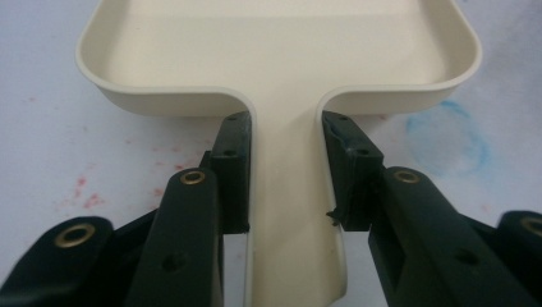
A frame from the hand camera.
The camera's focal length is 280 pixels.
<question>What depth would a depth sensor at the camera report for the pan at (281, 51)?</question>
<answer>0.155 metres</answer>
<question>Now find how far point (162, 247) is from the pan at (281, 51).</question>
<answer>0.129 metres</answer>
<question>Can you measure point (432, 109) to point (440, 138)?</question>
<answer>0.019 metres</answer>
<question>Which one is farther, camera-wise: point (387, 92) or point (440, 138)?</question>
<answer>Point (440, 138)</answer>
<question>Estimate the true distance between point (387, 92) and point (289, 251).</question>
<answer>0.072 metres</answer>
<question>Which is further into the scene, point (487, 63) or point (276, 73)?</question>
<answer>Point (487, 63)</answer>
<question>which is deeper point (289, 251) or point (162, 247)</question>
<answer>Point (289, 251)</answer>
